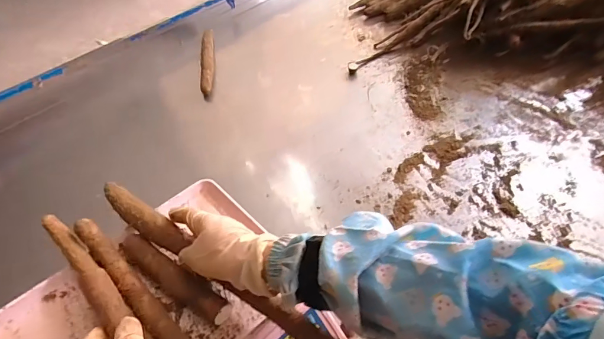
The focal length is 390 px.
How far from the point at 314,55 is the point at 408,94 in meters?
0.28

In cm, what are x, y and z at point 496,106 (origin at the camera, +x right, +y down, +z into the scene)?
(43.8, -14.1, 86.8)

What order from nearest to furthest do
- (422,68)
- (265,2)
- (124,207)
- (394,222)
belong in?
1. (124,207)
2. (394,222)
3. (422,68)
4. (265,2)

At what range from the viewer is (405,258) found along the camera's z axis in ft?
0.99

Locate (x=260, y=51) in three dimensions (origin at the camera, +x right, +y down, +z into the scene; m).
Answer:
(-0.114, -0.323, 1.059)

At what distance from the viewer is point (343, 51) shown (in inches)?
41.50

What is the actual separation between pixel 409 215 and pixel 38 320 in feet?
1.81

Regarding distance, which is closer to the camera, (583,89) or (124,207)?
(124,207)

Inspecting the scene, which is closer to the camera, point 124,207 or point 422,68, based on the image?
point 124,207

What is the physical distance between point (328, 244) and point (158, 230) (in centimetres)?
25.5

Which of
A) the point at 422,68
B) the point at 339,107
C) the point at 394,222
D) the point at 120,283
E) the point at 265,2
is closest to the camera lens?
the point at 120,283

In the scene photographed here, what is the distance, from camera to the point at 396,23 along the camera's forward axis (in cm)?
114.3

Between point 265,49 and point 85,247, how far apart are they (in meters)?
0.73

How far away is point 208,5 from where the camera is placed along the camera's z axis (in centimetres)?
116.5

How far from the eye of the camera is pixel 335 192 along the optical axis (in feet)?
2.37

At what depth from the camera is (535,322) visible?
23.5cm

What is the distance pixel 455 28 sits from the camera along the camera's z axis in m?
0.96

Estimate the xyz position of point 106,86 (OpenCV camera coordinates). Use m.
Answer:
(-0.529, -0.224, 1.044)

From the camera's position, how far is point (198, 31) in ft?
3.86

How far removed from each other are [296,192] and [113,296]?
0.37m

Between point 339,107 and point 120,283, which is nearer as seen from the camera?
point 120,283

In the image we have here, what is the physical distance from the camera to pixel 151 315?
424mm

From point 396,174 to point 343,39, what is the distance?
532 millimetres
